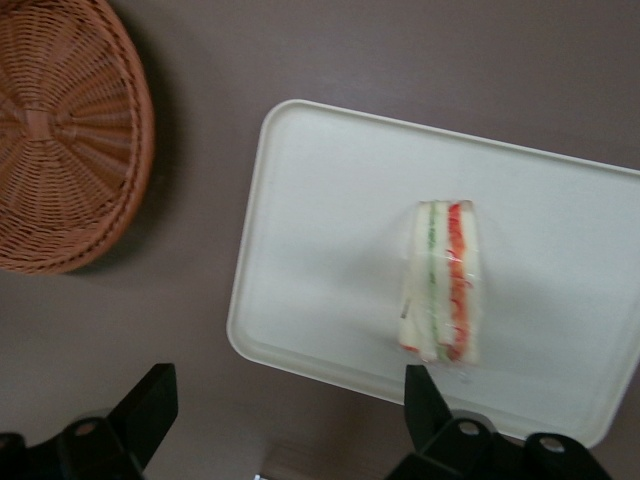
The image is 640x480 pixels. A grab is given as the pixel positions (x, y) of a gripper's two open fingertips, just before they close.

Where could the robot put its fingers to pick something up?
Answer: [[388, 311], [507, 315]]

